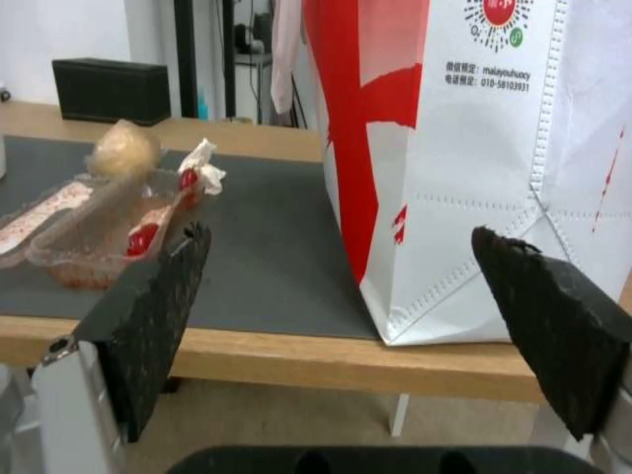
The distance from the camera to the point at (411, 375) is 266 mm.
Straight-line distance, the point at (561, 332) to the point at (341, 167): 211 mm.
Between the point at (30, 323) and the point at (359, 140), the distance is 281 mm.
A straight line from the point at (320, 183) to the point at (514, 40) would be 342 mm long.
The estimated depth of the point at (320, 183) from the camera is 528 mm.
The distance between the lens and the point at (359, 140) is 255 mm.
